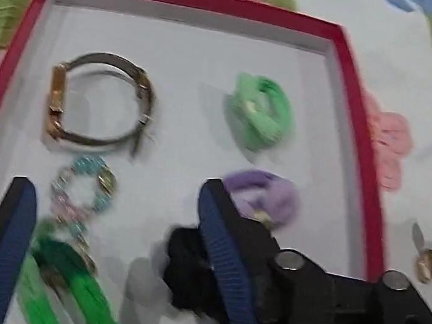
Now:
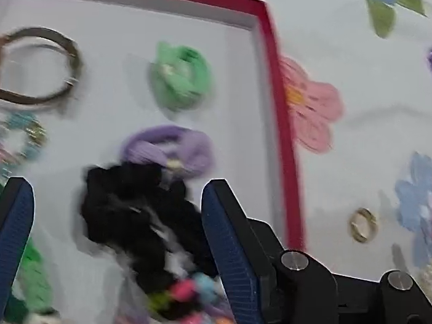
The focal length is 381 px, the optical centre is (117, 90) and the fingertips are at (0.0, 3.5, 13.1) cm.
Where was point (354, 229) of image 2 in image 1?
[420, 270]
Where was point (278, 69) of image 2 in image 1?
[360, 104]
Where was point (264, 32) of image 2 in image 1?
[342, 61]
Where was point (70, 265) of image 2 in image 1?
out of view
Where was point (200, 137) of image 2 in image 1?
[287, 184]
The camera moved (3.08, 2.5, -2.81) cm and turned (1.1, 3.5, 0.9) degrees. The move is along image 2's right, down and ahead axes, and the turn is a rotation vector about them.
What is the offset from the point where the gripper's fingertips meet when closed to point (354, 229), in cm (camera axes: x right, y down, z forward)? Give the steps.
Match in image 1: (420, 270)
Lens distortion: too large to triangulate
Depth ~ 20.4 cm
Right of the camera ~ 15.7 cm
Down from the camera ~ 9.2 cm
Offset = (right, down, depth) - fingertips = (15.7, 9.2, 20.4) - (0.0, 3.5, 13.1) = (15.7, 5.7, 7.3) cm
Is that point where the fingertips would close? no
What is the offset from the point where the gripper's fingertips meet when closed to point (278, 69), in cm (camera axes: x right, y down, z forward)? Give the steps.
Match in image 1: (360, 104)
Lens distortion: too large to triangulate
Depth ~ 23.5 cm
Right of the camera ~ 10.6 cm
Down from the camera ~ -1.3 cm
Offset = (right, down, depth) - fingertips = (10.6, -1.3, 23.5) - (0.0, 3.5, 13.1) = (10.6, -4.8, 10.4) cm
Is that point where the fingertips would close? no
